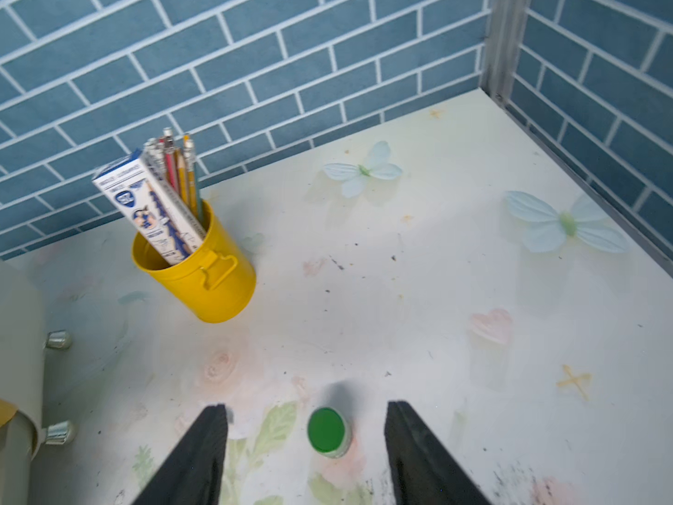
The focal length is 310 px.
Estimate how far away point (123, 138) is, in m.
0.51
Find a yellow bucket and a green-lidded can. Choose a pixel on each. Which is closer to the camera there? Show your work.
Yellow bucket: pixel (211, 280), depth ≈ 33.6 cm
Green-lidded can: pixel (328, 427), depth ≈ 25.9 cm
Depths: 25.9 < 33.6
Answer: green-lidded can
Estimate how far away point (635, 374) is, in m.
0.25
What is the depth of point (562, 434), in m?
0.24
